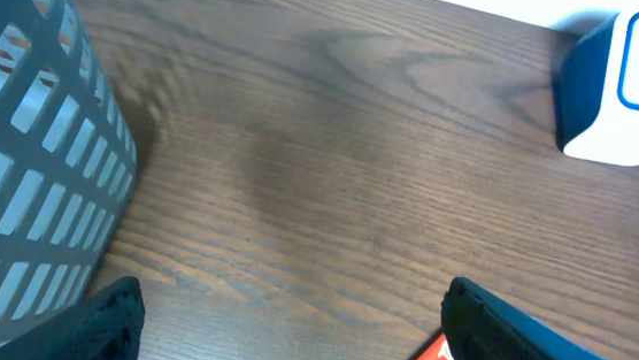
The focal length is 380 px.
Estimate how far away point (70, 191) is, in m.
0.18
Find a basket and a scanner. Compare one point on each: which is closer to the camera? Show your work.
Basket: pixel (4, 154), depth ≈ 12.9 cm
Scanner: pixel (610, 94), depth ≈ 31.6 cm
Depths: 12.9 < 31.6
Closer: basket
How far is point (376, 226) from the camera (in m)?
0.33
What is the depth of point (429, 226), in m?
0.33
